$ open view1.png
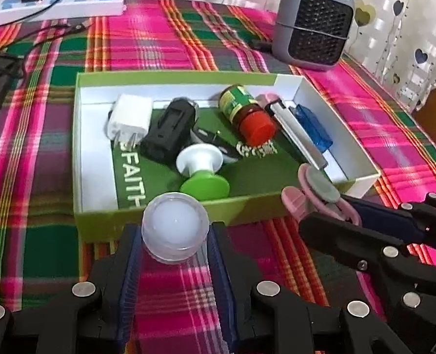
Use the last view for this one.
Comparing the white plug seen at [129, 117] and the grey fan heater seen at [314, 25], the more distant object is the grey fan heater.
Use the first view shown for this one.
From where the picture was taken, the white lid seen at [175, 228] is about 0.12 meters away.
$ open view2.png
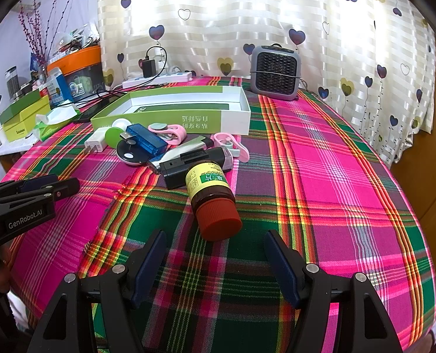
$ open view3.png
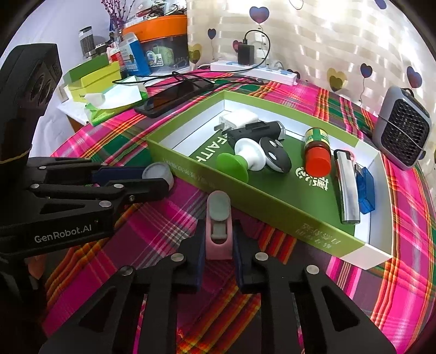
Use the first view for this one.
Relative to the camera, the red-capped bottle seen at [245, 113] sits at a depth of 0.25 meters.
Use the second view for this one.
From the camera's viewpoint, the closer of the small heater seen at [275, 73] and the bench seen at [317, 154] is the bench.
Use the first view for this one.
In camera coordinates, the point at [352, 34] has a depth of 0.69 meters.
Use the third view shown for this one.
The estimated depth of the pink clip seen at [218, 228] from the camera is 0.11 meters.
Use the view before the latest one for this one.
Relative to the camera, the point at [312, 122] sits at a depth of 0.29 meters.
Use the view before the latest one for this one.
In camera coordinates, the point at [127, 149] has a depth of 0.18 meters.
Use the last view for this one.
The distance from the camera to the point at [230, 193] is 0.13 meters.
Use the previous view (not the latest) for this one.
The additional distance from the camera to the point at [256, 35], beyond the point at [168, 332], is 0.40 meters.
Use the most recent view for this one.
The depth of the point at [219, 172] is 0.12 meters.
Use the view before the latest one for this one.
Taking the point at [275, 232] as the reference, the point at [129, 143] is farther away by 0.07 meters.
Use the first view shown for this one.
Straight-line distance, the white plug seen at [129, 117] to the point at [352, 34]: 0.72 meters.
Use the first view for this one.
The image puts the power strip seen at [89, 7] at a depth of 0.38 meters.
